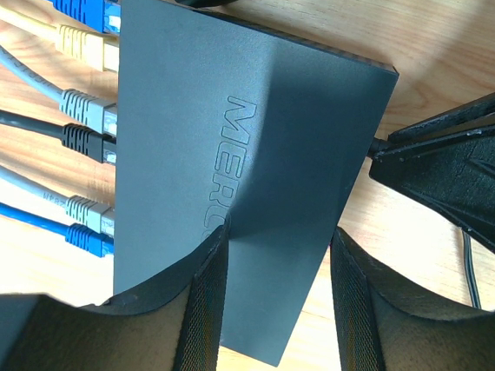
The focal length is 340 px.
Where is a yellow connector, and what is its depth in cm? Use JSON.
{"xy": [95, 49], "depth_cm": 13.4}
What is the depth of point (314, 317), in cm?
19.4
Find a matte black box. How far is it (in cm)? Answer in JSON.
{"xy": [252, 123], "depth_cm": 12.6}
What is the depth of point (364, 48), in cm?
12.9
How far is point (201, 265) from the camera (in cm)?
9.8
